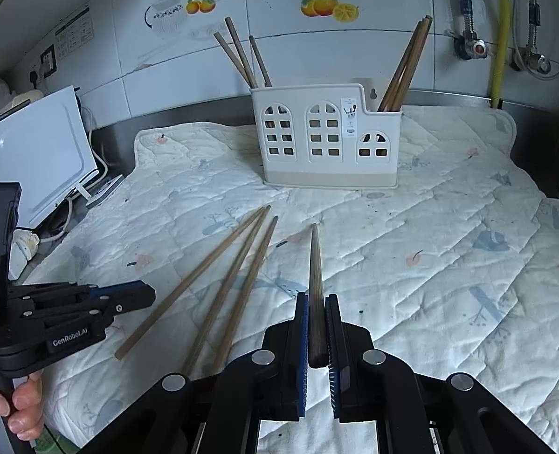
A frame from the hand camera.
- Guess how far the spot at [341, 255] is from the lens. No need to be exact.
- Measured from the camera, the spot at [341, 255] is 27 cm away.
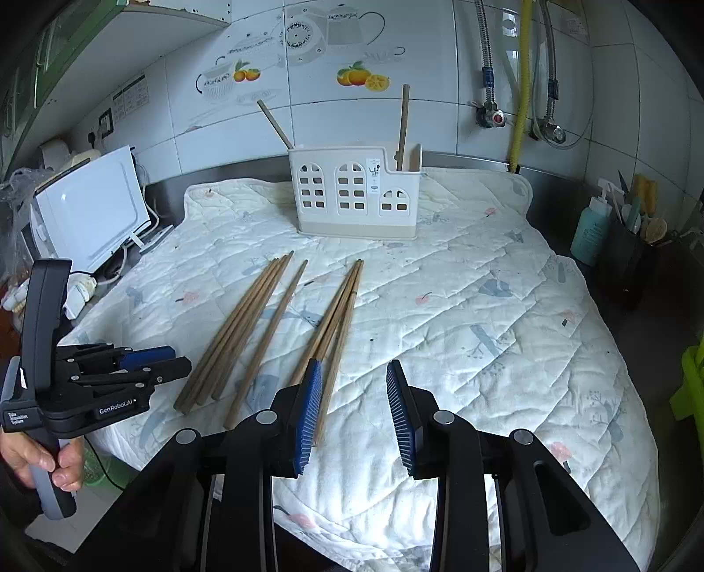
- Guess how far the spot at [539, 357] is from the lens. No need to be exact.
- Measured from the camera, the spot at [539, 357] is 21 cm away.
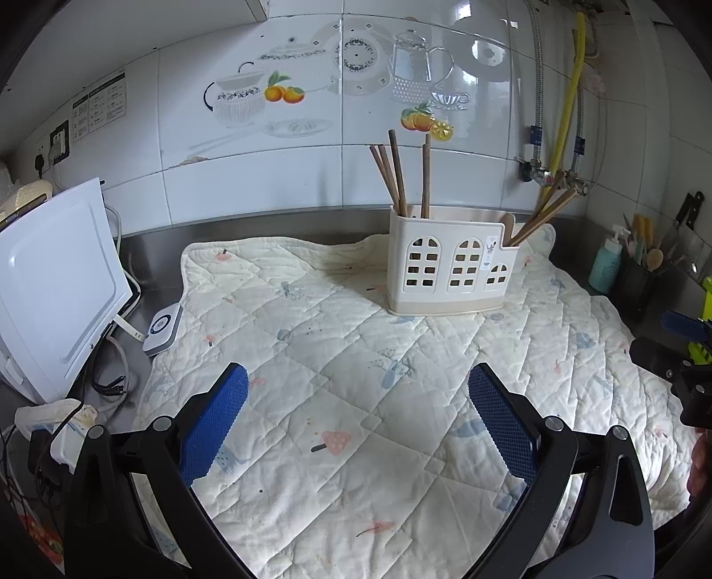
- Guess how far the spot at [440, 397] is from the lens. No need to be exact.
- Measured from the camera, the spot at [440, 397] is 27 cm away.
